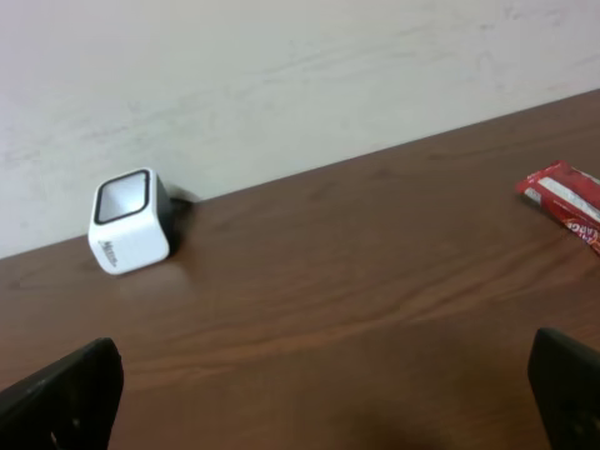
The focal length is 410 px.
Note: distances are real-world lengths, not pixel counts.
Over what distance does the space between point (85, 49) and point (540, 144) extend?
576 millimetres

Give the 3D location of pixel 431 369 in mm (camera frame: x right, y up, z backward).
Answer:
(90, -99, -273)

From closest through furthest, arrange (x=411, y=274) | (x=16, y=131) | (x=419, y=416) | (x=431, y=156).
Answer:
1. (x=419, y=416)
2. (x=411, y=274)
3. (x=431, y=156)
4. (x=16, y=131)

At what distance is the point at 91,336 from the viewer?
42.0 cm

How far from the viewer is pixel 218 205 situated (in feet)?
1.959

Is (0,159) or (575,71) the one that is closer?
(575,71)

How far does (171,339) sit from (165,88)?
33.7 centimetres

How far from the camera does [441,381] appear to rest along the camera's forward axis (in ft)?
0.866

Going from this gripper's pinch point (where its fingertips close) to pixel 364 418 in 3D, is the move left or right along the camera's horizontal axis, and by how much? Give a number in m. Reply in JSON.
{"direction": "right", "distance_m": 0.038}

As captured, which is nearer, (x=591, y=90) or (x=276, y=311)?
(x=276, y=311)

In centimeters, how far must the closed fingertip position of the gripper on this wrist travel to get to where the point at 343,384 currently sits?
20.7

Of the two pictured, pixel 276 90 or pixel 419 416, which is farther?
pixel 276 90

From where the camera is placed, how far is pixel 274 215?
0.520 metres

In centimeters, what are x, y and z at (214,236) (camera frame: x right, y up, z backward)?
(-10.8, -1.5, -51.9)

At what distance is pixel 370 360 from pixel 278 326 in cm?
9.1

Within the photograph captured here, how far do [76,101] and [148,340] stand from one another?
0.356 m

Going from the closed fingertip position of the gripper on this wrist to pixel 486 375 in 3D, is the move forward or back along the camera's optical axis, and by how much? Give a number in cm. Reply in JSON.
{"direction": "forward", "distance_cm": 16.2}

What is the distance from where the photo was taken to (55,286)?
53.3 cm

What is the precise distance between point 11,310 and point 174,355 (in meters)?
0.292

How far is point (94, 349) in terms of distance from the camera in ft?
0.288

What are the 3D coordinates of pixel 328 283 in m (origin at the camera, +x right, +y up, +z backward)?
(0.027, -0.054, -0.379)

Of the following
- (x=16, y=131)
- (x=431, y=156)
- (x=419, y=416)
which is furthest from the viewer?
(x=16, y=131)

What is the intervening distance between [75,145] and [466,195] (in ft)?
1.727

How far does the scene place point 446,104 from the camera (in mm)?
558

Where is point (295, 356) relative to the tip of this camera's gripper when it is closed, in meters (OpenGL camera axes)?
(-0.007, -0.069, -0.223)

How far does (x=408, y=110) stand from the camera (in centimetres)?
56.2

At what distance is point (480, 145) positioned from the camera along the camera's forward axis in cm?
51.3
